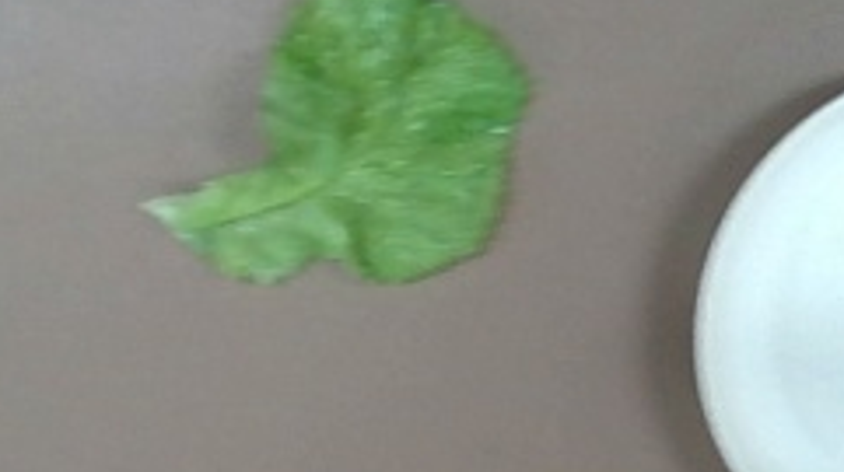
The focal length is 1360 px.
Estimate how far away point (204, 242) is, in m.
0.601
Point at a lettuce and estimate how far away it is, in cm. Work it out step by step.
Location: (369, 131)
Endpoints: (275, 282), (471, 14)
Size in pixels = √((471 - 275)² + (282 - 14)²) = 332 px
Real size ≈ 14.4 cm
Distance = focal length × real size / size in pixels = 1360 × 14.4 / 332 = 59.0 cm
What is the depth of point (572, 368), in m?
0.605
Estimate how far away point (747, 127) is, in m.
0.585
